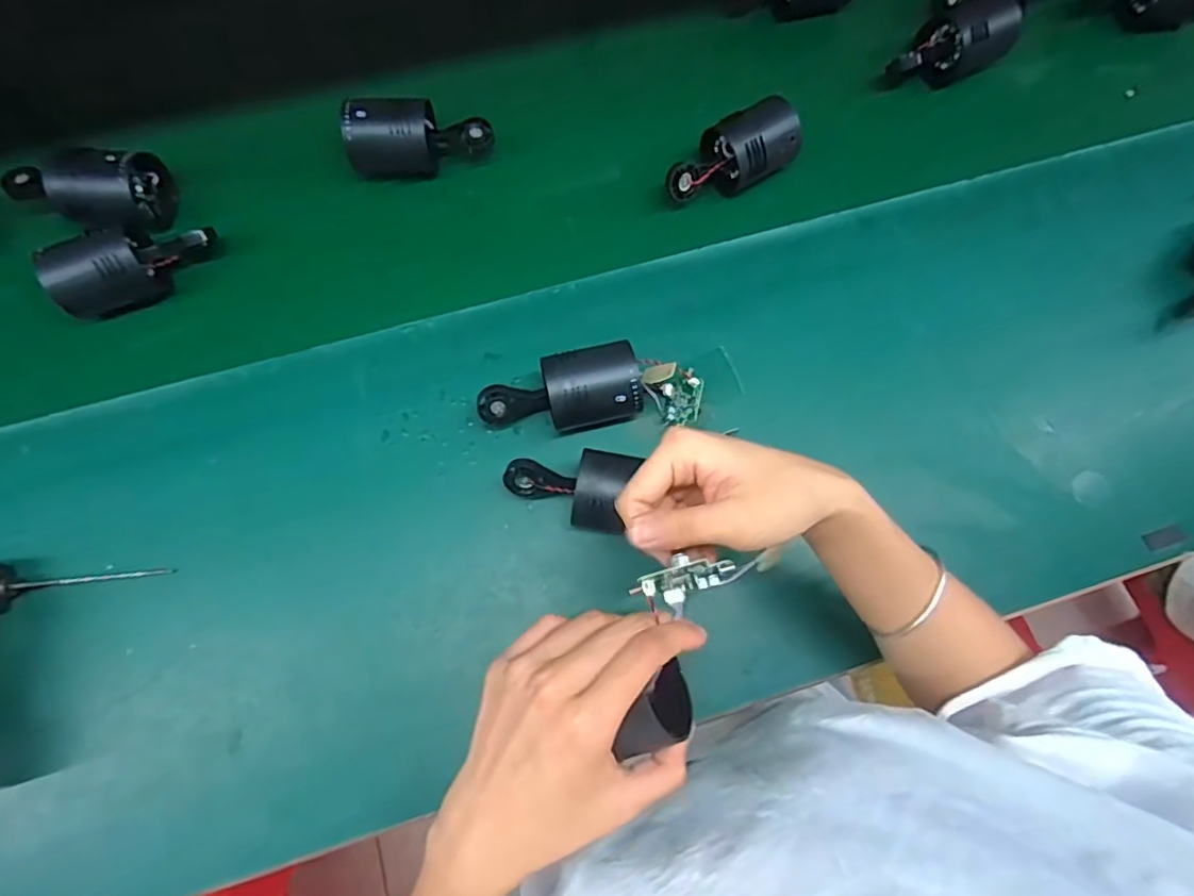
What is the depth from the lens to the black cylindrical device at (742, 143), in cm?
51.0
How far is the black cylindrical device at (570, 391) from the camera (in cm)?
43.8
